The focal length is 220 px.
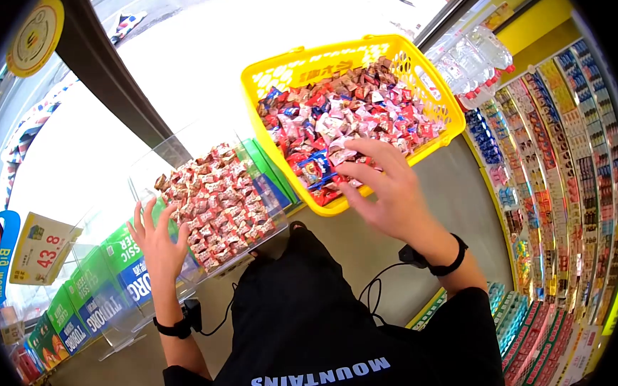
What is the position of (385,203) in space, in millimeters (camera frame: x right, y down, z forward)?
(87, 11, 237)

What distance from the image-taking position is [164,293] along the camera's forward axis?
0.282 meters

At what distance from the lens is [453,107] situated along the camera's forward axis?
43.5 cm

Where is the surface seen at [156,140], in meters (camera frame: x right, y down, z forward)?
(-0.355, -0.129, 0.411)

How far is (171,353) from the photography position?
0.860 feet

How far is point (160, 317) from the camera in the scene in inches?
10.83

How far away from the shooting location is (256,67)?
0.336 metres

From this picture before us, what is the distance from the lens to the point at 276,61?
353 mm

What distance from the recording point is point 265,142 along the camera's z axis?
332 mm

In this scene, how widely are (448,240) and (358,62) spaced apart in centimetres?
47.3

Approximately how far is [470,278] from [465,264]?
32 millimetres

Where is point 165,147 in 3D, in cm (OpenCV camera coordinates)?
(-38.6, -12.8, 49.1)

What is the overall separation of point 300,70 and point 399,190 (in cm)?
34.4

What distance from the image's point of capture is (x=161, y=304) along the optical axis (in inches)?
10.89

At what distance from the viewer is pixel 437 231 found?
10.05 inches
